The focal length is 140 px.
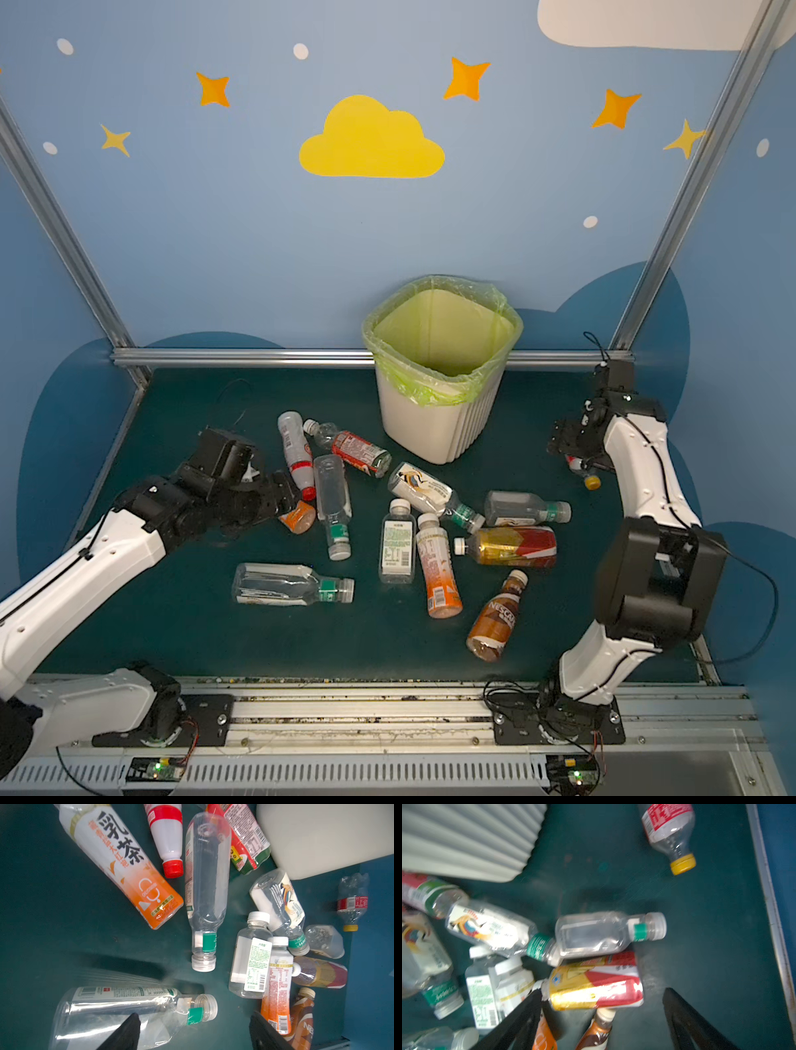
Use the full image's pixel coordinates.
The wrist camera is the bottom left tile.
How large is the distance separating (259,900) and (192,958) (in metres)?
0.177

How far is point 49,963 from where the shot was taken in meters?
0.171

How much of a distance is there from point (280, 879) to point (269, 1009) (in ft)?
0.783

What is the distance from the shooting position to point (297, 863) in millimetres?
274

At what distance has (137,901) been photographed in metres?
0.172

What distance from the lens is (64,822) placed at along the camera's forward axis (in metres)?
0.144

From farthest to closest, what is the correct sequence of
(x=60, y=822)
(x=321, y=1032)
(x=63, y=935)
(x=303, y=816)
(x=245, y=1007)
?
(x=321, y=1032) → (x=245, y=1007) → (x=303, y=816) → (x=63, y=935) → (x=60, y=822)

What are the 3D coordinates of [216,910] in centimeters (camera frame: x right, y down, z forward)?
(3.1, -3.3, 19.5)

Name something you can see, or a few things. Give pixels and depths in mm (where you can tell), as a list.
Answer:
- clear green-banded bottle (119,1004)
- orange-labelled bottle (127,868): 158 mm

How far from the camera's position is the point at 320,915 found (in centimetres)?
41.1

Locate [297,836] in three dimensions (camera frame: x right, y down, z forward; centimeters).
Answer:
(18.5, -16.6, 24.7)

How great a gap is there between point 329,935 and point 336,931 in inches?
1.18

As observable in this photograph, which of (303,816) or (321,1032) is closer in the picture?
(303,816)

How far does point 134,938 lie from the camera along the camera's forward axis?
0.209 m

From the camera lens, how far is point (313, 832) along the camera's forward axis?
0.229m

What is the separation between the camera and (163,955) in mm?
228

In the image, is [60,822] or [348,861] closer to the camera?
[60,822]

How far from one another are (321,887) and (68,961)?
60.7cm
